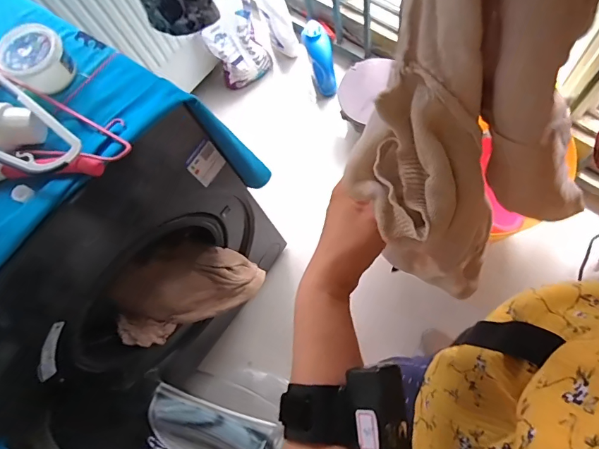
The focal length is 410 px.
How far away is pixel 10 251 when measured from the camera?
0.556m

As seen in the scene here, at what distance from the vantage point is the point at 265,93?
5.636ft

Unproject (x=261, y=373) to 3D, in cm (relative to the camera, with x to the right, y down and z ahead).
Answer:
(-10.6, 43.9, 122.3)

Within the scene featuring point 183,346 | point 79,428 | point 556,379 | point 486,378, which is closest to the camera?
point 556,379

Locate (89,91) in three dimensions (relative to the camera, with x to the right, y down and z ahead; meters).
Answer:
(-0.293, -0.190, 0.612)

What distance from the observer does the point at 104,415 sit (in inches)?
31.72

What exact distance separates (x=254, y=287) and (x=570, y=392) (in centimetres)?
90.0

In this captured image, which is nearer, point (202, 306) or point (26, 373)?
point (26, 373)

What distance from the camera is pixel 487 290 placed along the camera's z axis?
1.302 meters

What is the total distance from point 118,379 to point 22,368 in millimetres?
251

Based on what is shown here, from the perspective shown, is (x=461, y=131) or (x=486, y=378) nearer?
(x=461, y=131)

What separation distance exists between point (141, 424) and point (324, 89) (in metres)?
1.223

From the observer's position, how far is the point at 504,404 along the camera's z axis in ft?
1.028

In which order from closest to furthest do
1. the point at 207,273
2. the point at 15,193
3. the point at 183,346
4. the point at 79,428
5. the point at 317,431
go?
1. the point at 317,431
2. the point at 15,193
3. the point at 79,428
4. the point at 207,273
5. the point at 183,346

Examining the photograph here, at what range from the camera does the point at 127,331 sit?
1.012 meters

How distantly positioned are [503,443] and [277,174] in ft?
5.344

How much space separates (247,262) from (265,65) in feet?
2.987

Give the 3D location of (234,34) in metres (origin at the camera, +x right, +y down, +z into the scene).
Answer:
(-0.226, -0.685, 1.488)

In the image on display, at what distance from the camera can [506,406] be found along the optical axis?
311 mm

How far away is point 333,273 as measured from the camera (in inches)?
11.84

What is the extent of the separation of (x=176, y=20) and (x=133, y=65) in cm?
10.8

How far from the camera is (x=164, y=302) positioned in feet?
3.450

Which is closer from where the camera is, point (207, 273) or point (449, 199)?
point (449, 199)
